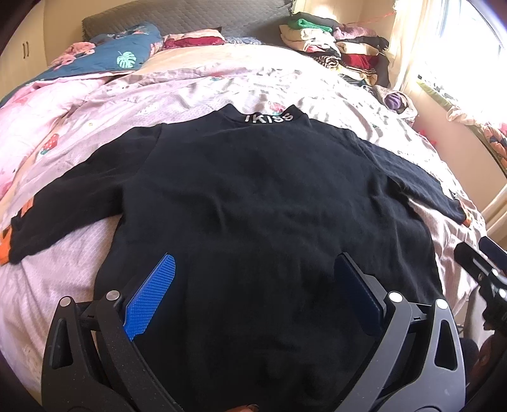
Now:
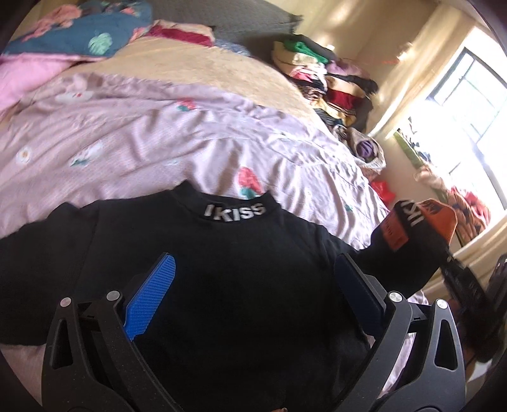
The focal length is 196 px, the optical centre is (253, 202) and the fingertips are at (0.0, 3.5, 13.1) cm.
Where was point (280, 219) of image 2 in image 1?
[307, 122]
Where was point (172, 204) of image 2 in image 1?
[219, 117]
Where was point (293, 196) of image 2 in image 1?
[319, 116]
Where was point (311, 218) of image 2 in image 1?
[339, 127]
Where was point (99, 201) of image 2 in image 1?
[162, 123]
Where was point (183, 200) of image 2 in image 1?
[227, 114]
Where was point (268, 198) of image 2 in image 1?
[294, 109]
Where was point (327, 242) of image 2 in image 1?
[357, 141]
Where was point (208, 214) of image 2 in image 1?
[247, 120]
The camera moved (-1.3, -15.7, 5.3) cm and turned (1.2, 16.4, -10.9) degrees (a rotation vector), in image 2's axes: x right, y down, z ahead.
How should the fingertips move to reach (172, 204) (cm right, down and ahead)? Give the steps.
Match in image 1: (219, 117)
Lens distortion: too large to triangulate
Depth by eye ≈ 23.2 cm
Right of the camera ≈ -10.2 cm
Down from the camera ≈ 0.3 cm
Offset = (right, down, depth) - fingertips = (-10.2, 0.3, 23.2) - (0.0, 3.5, 13.1) = (-10.2, -3.2, 10.1) cm
Between the fingers? no
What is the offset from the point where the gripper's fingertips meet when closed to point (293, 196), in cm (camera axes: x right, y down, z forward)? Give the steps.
Match in image 1: (319, 116)
Lens distortion: too large to triangulate
Depth by eye ≈ 38.1 cm
Right of the camera = (x - centre x) · depth / focal length = (293 - 253) · 38.1 / 196 = 7.8 cm
Down from the camera = (y - centre y) · depth / focal length = (196 - 202) · 38.1 / 196 = -1.2 cm
Offset = (right, down, depth) - fingertips = (7.8, -1.2, 38.1) - (0.0, 3.5, 13.1) = (7.8, -4.7, 25.0) cm
Between the fingers? no
